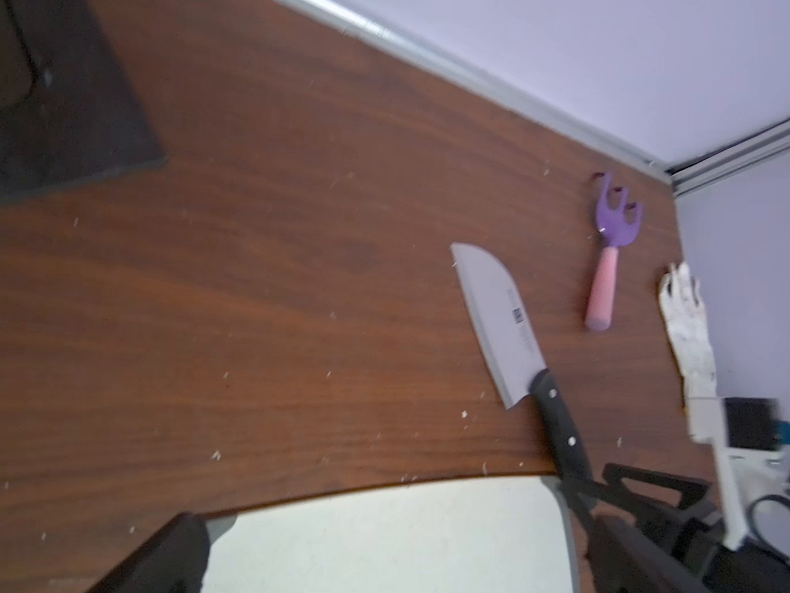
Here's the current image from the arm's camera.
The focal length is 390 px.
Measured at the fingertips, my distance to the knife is 31.2 cm.
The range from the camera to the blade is 38.3 cm.
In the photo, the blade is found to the right of the gripper.
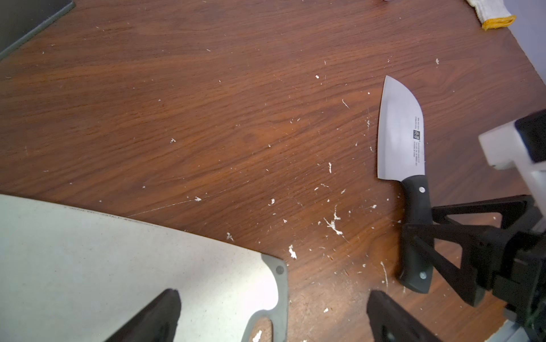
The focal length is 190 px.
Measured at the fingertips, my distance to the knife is 26.5 cm.
